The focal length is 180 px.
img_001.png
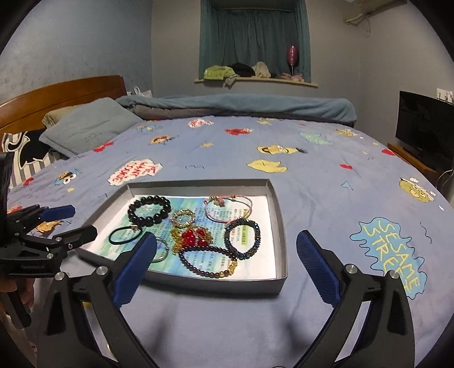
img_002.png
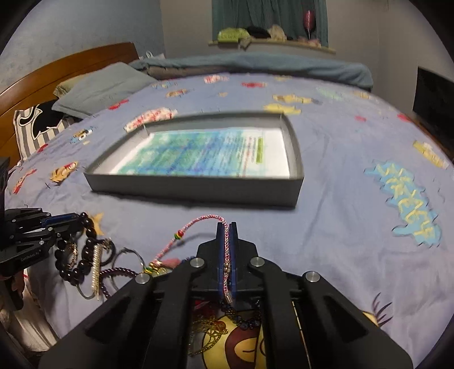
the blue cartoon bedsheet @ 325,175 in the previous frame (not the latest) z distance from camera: 36 cm
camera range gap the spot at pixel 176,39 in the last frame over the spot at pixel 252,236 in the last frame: 155 cm
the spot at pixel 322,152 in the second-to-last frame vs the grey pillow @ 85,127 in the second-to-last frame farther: The grey pillow @ 85,127 in the second-to-last frame
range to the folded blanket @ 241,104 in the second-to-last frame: 107 cm
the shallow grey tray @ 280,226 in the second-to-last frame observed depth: 20 cm
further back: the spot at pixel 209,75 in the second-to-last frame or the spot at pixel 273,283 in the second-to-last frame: The spot at pixel 209,75 in the second-to-last frame
